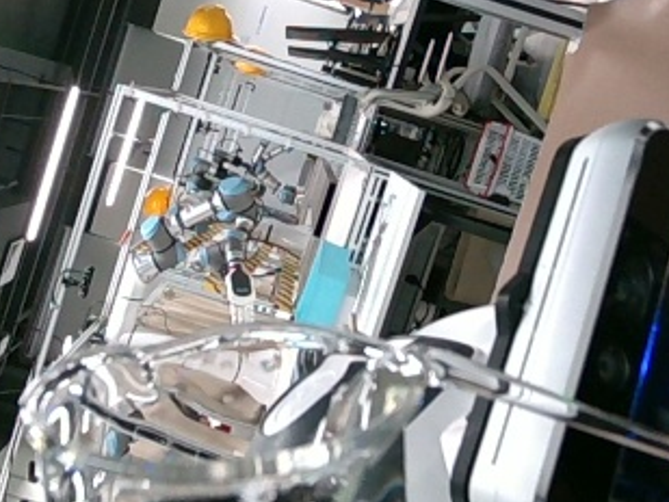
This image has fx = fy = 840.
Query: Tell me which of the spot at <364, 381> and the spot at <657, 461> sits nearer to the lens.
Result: spot at <364, 381>
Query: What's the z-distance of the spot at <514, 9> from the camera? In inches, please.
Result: 46.6
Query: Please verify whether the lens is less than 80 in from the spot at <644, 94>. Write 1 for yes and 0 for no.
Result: 1
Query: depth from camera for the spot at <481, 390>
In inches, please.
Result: 6.8
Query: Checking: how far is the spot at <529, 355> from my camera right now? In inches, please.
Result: 7.3
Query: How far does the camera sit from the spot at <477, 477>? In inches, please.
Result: 7.1
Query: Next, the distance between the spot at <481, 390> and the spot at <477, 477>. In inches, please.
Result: 0.8
